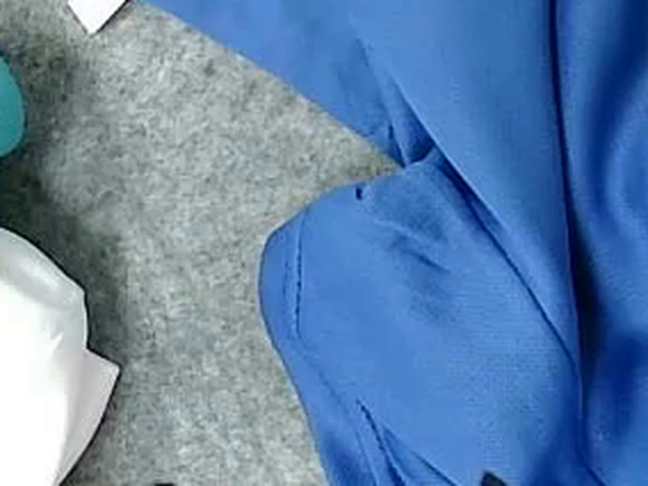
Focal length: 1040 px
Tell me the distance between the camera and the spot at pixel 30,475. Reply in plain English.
31.2 centimeters, roughly.
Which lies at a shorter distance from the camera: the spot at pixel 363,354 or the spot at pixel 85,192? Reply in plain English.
Should be the spot at pixel 363,354.
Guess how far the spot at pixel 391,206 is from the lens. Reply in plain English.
28.6 centimeters from the camera.
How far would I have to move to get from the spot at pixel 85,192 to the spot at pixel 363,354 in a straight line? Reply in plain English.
~10.9 centimeters
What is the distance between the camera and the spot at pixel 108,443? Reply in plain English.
32.9 centimeters.
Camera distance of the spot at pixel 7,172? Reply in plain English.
The spot at pixel 7,172 sits about 34.3 centimeters away.
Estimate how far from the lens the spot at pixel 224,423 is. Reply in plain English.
Roughly 31.5 centimeters.
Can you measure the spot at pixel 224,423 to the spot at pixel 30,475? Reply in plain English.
They're about 6.3 centimeters apart.
